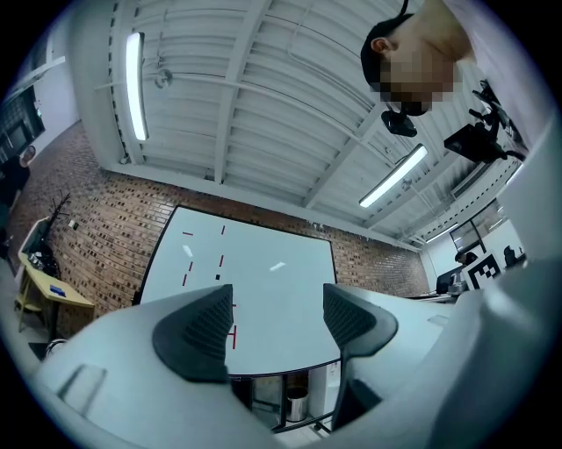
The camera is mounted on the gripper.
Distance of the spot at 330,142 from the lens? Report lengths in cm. 152 cm
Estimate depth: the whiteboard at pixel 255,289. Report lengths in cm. 68 cm
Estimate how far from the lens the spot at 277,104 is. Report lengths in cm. 118 cm
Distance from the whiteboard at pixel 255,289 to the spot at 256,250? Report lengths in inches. 9 in
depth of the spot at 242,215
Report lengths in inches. 69 in
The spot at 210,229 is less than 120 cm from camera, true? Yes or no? yes
